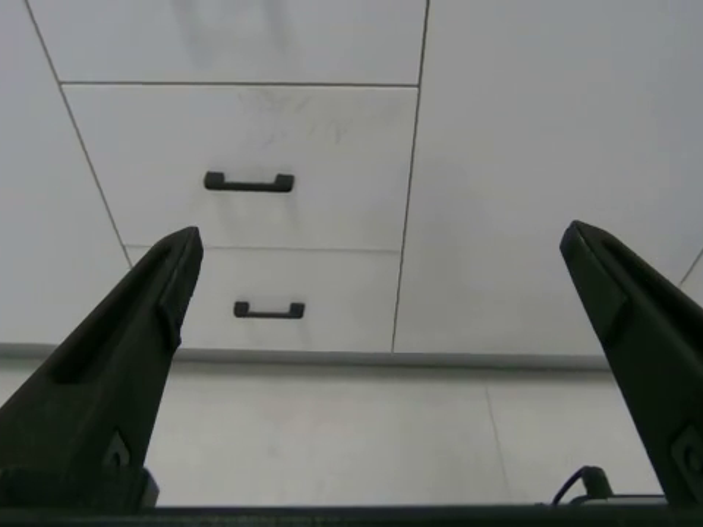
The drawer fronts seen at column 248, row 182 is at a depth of 56.7cm.
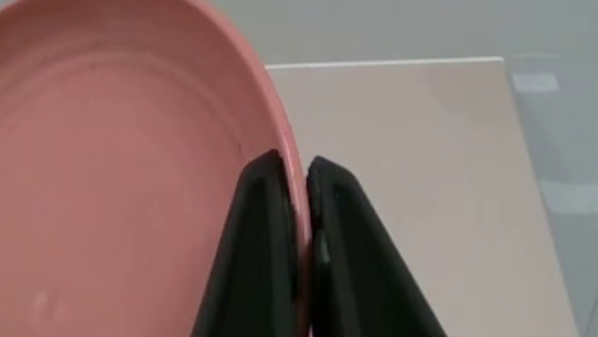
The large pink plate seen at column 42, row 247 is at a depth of 16.1cm.
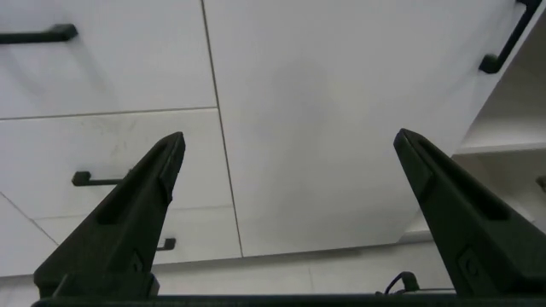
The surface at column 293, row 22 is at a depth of 31.1cm.
